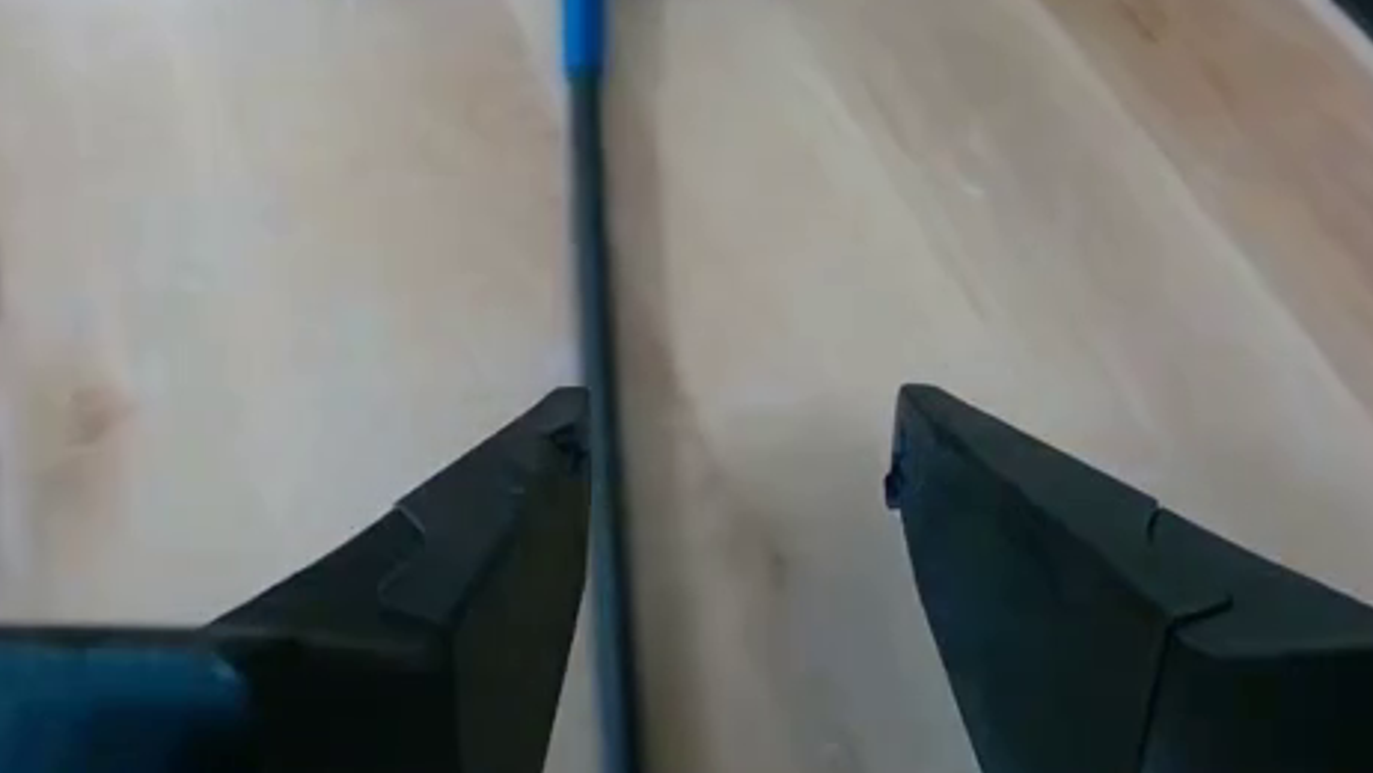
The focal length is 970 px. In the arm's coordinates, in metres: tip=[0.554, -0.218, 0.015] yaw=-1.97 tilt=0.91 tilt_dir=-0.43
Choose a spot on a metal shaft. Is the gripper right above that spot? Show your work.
Metal shaft: at (619, 715)
Spot straight below the gripper: (744, 480)
Error right in the image ≈ -0.016 m
Error up in the image ≈ -0.027 m
Image right, in the arm's axes = (cos(yaw), sin(yaw)) = (cos(-1.97), sin(-1.97)) = (-0.389, -0.921)
Image up, in the arm's axes = (-sin(yaw), cos(yaw)) = (0.921, -0.389)
Move = error right × image right + error up × image up = -0.016 × (-0.389, -0.921) + (-0.027) × (0.921, -0.389) = (-0.019, 0.025) m
New position = tip + move = (0.554, -0.218) + (-0.019, 0.025) = (0.535, -0.193) m
Length of the move = √((-0.019)² + 0.025²) = 0.031 m
Lined up (within 0.02 m)? 0.031 ≥ 0.02, so no
